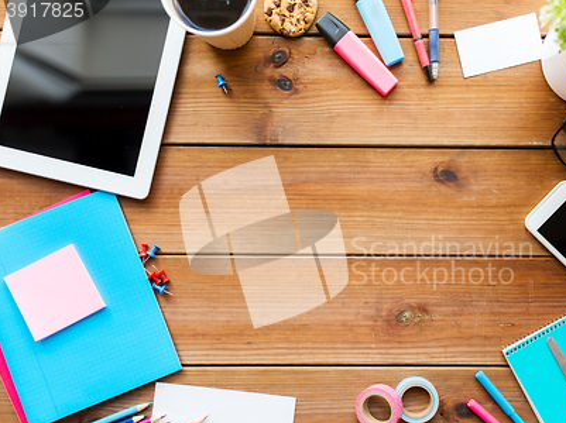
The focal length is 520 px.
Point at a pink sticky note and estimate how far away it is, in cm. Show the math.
Location: (54, 292)
Edge pixels: (19, 308), (91, 278)
Span in the image = √((91 - 19)² + (308 - 278)²) = 78 px
Physical span ≈ 7.6 cm
Distance from the camera = focal length · physical span / span in the image = 520 · 7.6 / 78 = 50.7 cm
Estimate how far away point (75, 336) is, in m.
0.518
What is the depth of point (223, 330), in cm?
52.8
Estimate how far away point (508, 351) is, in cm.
53.0
